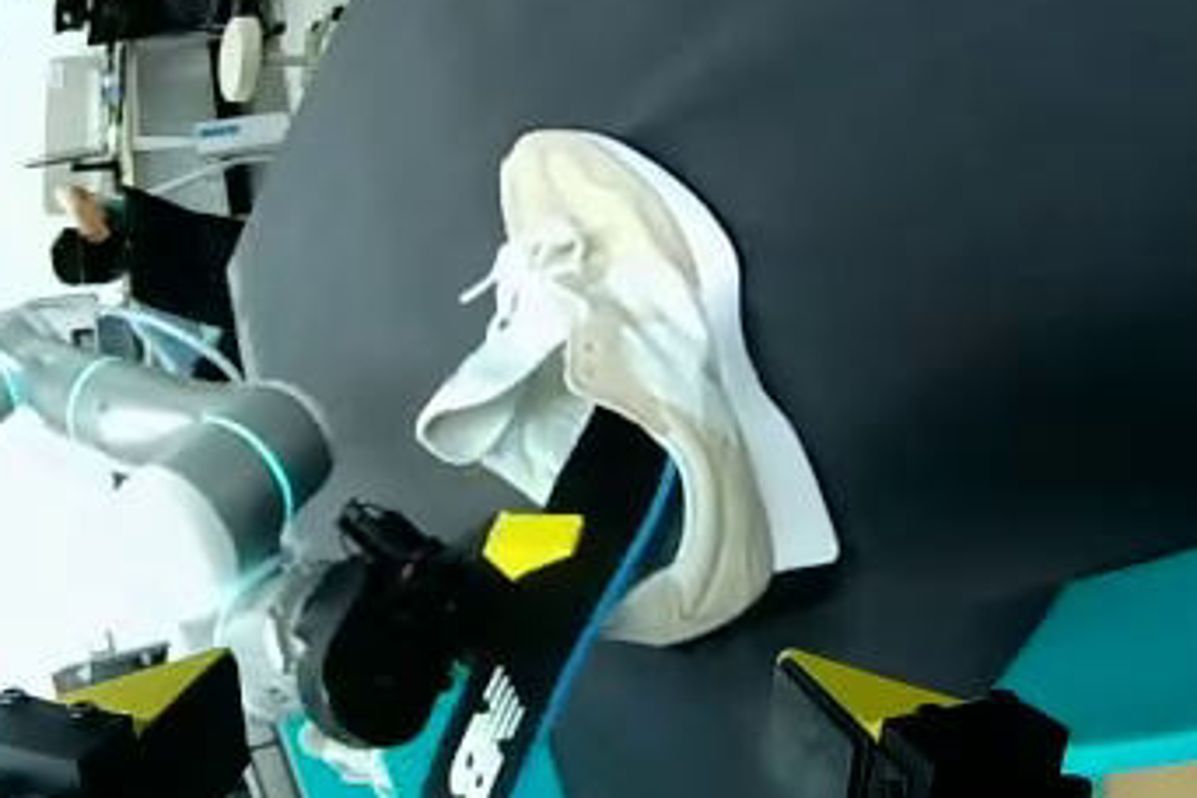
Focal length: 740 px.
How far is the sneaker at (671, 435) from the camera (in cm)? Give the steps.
Actual size: about 20.5 cm
Endpoints: (499, 259), (800, 567)
Size in the image = sqrt((800 - 499)^2 + (567 - 259)^2) = 431 px
Distance = focal length * actual size / size in the image = 740 * 20.5 / 431 = 35.2 cm
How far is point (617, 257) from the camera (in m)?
0.338
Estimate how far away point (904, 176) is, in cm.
27.3
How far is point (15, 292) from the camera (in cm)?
290.5
